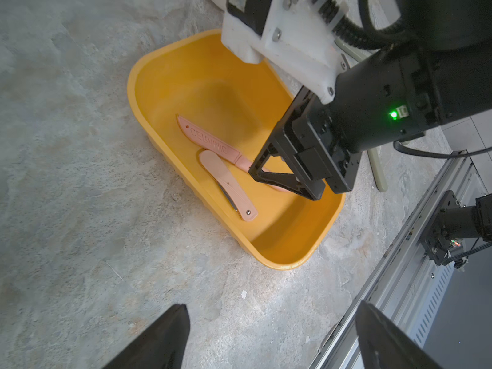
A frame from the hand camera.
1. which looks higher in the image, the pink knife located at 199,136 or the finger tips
the pink knife located at 199,136
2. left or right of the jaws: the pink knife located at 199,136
left
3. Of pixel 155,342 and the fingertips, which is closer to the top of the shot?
the fingertips
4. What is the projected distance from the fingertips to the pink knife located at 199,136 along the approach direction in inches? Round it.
7 inches
